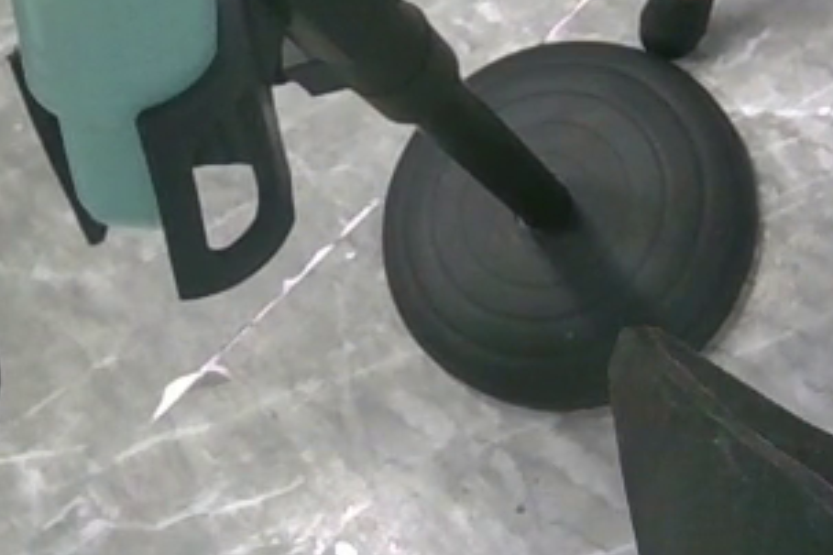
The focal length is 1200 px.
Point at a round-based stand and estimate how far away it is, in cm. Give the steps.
Position in the image: (518, 298)
Edge pixels: (403, 316), (731, 126)
Size in pixels = sqrt((731 - 403)^2 + (316 - 126)^2) = 379 px
Physical size ≈ 11.4 cm
Depth = focal length * physical size / size in pixels = 1200 * 11.4 / 379 = 36.1 cm
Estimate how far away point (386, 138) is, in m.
0.412
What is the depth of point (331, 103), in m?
0.427
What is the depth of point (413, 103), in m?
0.265
